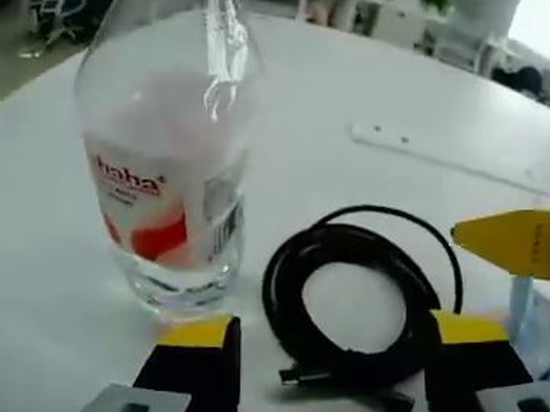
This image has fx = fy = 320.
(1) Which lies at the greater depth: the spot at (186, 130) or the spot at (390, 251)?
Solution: the spot at (390, 251)
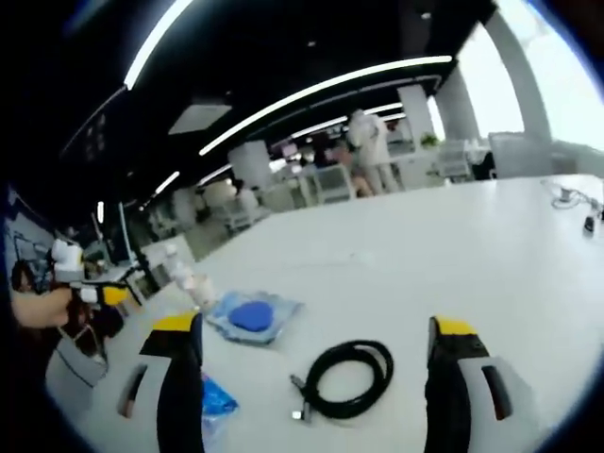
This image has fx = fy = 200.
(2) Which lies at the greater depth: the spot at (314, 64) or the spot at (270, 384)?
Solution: the spot at (314, 64)
